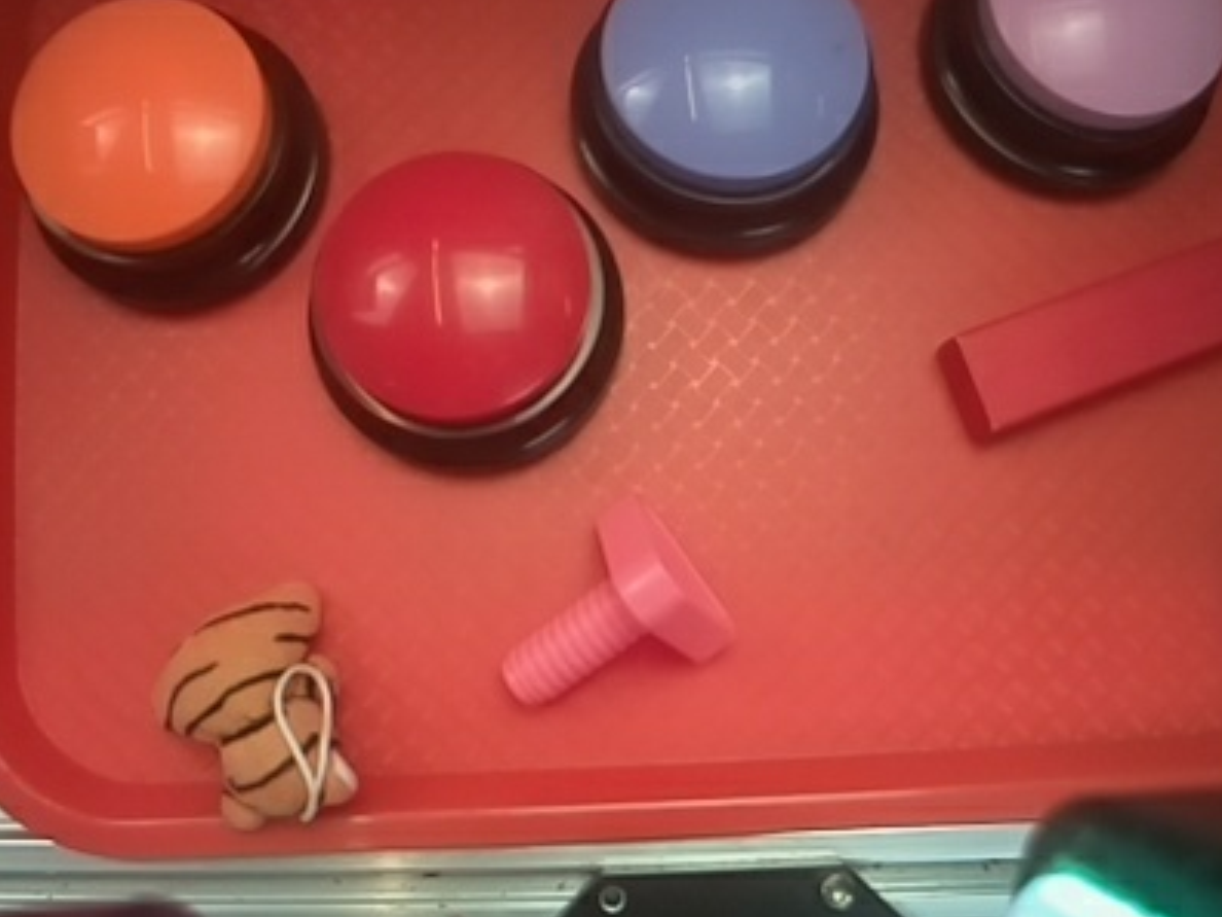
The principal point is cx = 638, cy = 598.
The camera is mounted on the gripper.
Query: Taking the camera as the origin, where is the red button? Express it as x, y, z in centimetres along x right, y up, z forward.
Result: (-4.5, 7.7, 25.8)
